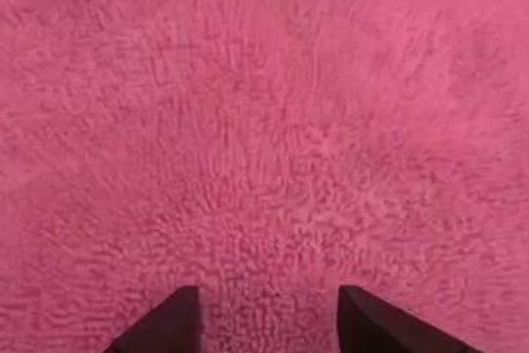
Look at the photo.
With the gripper as reference, the pink cloth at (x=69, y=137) sits to the left.
The approach depth from the fingertips to the pink cloth is about 44 millimetres.
